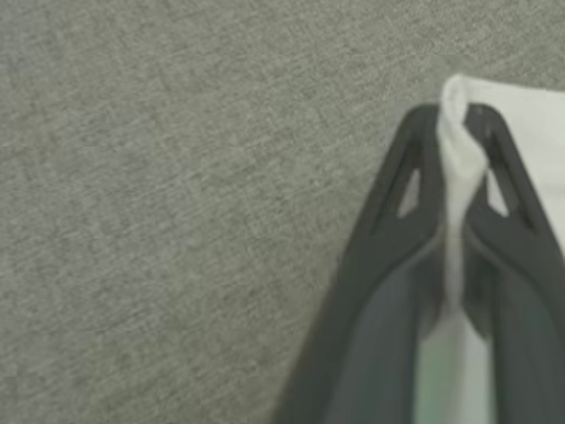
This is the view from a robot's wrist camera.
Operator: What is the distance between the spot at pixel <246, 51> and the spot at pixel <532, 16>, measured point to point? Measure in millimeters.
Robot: Straight line: 68mm.
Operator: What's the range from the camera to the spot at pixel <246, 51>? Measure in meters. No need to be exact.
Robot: Maybe 0.16m.
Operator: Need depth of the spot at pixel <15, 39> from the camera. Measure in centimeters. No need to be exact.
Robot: 18cm or so.
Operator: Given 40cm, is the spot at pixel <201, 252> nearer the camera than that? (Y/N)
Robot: Y
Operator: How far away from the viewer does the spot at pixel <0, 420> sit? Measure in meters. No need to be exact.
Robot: It's 0.14m away.
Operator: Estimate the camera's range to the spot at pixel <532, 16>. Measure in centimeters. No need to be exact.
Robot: Depth: 15cm.
